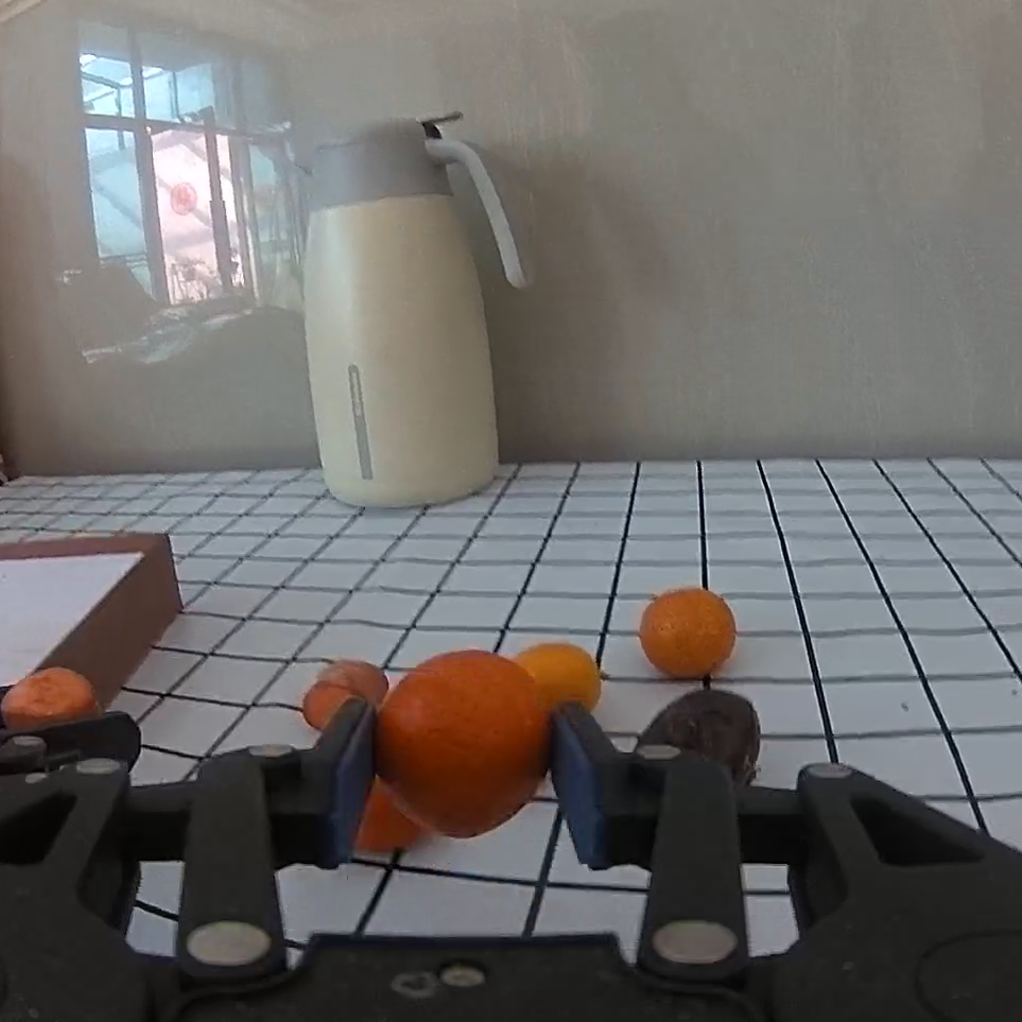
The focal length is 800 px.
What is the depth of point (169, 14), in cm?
61.0
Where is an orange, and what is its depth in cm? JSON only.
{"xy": [466, 739], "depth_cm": 12.6}
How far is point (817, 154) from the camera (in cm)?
51.7
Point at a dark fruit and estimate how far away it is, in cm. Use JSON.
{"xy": [708, 729], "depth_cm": 23.4}
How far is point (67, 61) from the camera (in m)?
0.652
